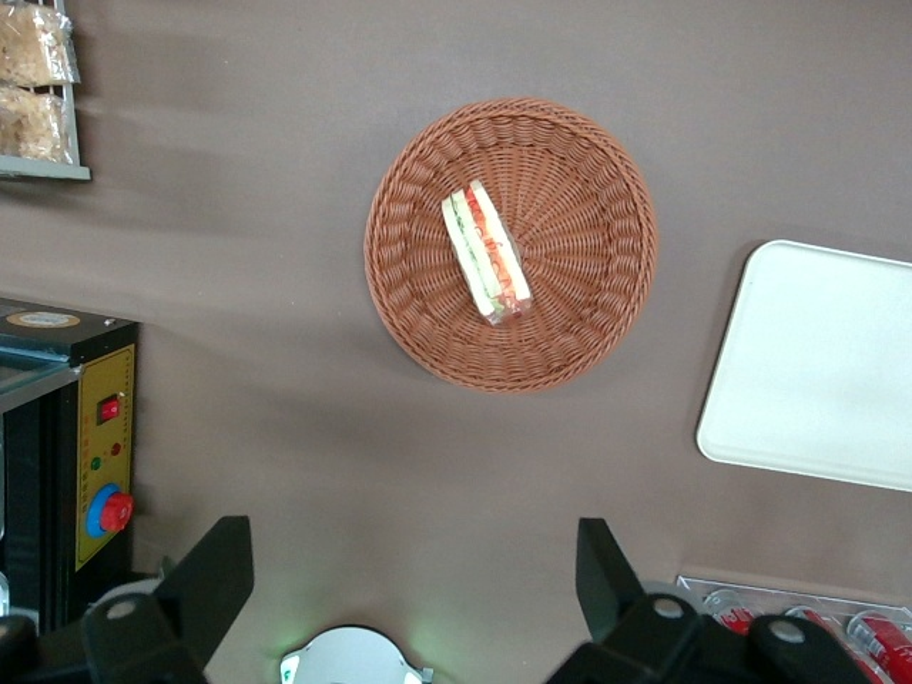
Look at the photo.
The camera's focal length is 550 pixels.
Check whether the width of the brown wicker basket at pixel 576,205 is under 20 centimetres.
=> no
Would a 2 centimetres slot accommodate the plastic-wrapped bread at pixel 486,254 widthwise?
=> no
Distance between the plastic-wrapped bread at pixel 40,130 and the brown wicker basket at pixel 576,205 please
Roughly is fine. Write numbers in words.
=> fifty-three centimetres
